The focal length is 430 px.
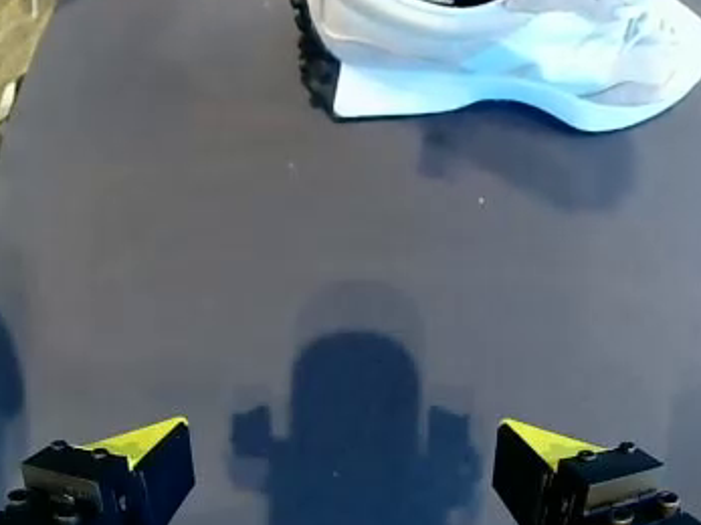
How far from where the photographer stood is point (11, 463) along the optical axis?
210 millimetres

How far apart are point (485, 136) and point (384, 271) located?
10.3cm

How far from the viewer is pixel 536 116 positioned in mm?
239

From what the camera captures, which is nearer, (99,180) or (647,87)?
(647,87)

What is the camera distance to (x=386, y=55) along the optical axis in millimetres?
194

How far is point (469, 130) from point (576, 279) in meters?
0.11

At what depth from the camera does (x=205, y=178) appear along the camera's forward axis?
0.784 ft

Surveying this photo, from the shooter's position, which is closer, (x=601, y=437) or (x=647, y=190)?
(x=601, y=437)

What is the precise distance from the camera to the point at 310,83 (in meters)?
0.25

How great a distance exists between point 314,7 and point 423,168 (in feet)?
0.35

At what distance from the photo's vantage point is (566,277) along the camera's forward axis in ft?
0.73

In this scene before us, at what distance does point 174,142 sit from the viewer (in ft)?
0.80

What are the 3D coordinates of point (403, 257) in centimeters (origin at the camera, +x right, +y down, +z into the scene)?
(2.8, -0.3, 22.7)

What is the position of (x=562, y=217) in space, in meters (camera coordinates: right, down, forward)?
(0.125, -0.027, 0.228)

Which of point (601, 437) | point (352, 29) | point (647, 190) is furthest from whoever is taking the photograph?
point (647, 190)

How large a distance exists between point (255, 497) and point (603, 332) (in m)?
0.22

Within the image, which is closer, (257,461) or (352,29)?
(352,29)

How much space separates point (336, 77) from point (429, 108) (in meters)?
0.06

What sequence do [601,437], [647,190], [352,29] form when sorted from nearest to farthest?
[352,29]
[601,437]
[647,190]

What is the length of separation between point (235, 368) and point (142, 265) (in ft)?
0.28

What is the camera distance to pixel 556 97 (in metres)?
0.21

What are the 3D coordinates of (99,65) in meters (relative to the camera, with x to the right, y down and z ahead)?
(-0.191, -0.153, 0.259)

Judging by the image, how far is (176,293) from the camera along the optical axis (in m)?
0.23
